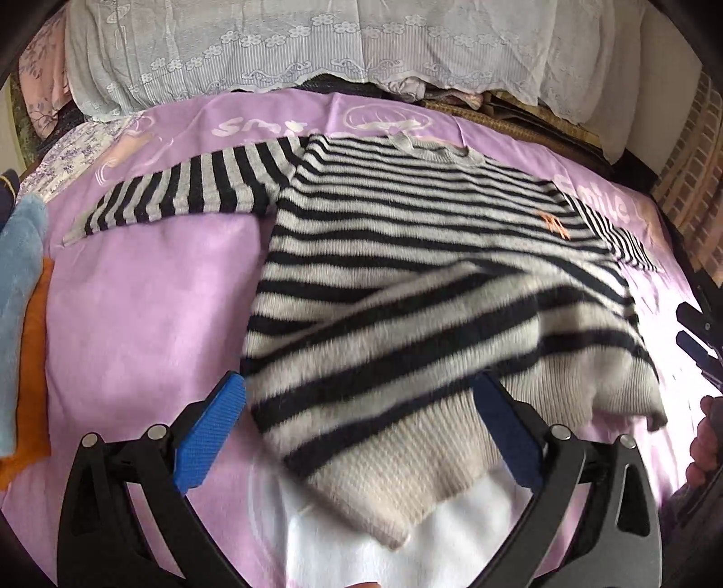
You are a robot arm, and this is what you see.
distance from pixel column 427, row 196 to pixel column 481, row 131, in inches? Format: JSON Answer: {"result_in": 11.4}
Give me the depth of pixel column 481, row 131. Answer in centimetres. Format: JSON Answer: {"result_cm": 41.8}
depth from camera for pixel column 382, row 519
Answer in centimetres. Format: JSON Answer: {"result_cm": 9.3}
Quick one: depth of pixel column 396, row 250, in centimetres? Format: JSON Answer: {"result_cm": 20.9}
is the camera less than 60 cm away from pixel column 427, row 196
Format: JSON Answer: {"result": true}
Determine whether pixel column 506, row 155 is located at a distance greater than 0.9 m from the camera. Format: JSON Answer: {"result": false}
